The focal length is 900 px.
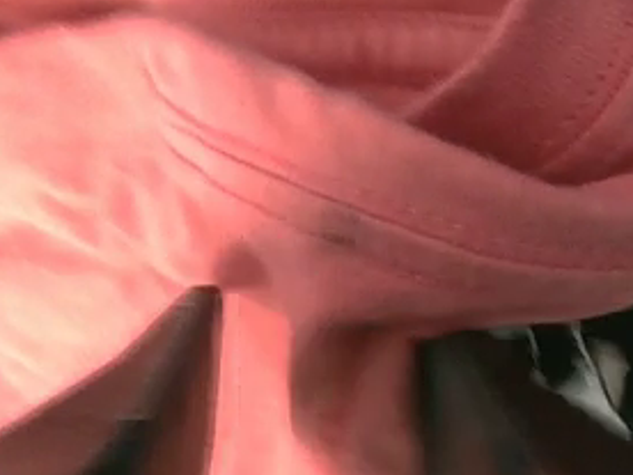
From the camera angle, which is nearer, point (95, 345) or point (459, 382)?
point (459, 382)

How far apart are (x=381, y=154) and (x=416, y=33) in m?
0.024

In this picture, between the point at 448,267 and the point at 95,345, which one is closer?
the point at 448,267

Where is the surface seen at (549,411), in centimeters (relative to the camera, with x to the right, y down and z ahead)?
(2.4, 1.8, 9.4)

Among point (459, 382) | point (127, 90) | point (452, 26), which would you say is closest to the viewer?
point (459, 382)

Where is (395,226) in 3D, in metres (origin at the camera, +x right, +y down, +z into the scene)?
(0.010, -0.002, 0.117)

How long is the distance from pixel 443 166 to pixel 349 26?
0.112 feet

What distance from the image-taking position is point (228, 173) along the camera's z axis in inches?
5.16

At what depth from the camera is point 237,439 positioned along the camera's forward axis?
16.1 cm

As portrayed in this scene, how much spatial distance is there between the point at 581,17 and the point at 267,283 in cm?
5.9

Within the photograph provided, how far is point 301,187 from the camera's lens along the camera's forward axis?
123mm

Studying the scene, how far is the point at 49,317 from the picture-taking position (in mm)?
201

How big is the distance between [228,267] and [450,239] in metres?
0.047

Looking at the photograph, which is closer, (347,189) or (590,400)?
(347,189)

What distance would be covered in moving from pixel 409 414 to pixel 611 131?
0.053 meters

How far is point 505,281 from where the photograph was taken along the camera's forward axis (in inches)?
4.54

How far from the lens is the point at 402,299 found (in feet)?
0.402

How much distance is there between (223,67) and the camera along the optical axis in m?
0.130

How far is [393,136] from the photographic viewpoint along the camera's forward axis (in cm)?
11.4

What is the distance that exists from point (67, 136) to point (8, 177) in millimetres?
22

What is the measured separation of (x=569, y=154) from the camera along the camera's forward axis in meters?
0.114

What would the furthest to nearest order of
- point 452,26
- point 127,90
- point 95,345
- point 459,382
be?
1. point 95,345
2. point 127,90
3. point 452,26
4. point 459,382

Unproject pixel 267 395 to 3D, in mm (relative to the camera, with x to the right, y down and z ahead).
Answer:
(-8, 26, 153)
